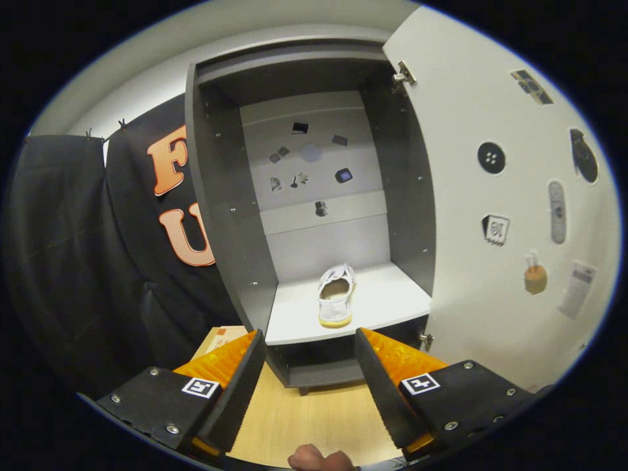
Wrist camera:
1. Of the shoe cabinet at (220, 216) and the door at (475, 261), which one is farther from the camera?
shoe cabinet
